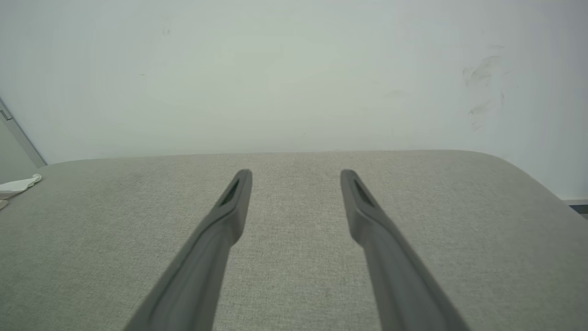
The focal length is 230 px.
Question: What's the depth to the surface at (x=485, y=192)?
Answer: 316 mm

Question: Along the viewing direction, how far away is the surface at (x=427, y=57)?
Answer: 503 mm

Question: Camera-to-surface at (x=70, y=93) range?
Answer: 627 mm

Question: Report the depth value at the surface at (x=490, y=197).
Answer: 305 mm

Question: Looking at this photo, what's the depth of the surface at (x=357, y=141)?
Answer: 620 mm

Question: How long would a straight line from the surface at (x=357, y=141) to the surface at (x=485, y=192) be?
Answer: 338 mm

